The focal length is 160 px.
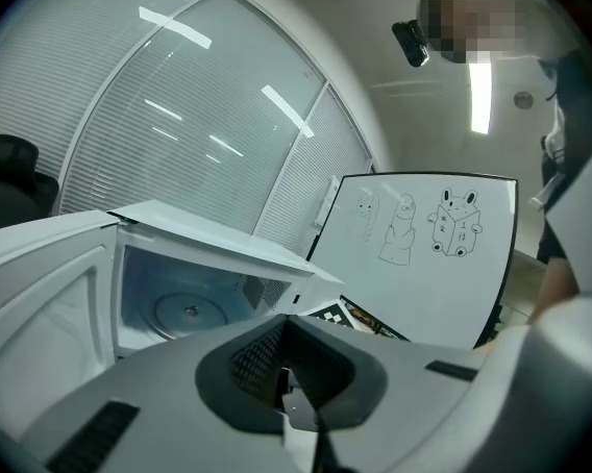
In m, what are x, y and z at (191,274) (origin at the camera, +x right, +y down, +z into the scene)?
(-0.318, 0.116, 0.413)

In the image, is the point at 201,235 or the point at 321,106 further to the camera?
the point at 321,106

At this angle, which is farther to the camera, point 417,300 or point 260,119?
point 260,119

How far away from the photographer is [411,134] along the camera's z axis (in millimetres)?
1854

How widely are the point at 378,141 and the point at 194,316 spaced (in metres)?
2.556

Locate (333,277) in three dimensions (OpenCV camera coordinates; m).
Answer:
(0.091, 0.101, 0.376)

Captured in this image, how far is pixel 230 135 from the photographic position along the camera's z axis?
0.746 meters

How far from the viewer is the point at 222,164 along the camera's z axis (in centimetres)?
76.8

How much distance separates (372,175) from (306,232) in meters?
0.712

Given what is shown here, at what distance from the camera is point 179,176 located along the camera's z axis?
2.103 ft

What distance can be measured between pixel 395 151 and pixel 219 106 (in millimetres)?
2715

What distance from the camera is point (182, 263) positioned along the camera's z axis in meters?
0.395

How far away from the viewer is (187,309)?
30.8 centimetres

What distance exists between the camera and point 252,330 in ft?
0.259

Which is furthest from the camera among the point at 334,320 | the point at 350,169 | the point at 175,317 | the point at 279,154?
the point at 350,169

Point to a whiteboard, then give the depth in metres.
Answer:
(416, 254), 0.709 metres

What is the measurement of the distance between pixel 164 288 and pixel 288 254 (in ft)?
1.149

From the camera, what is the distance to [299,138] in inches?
40.98
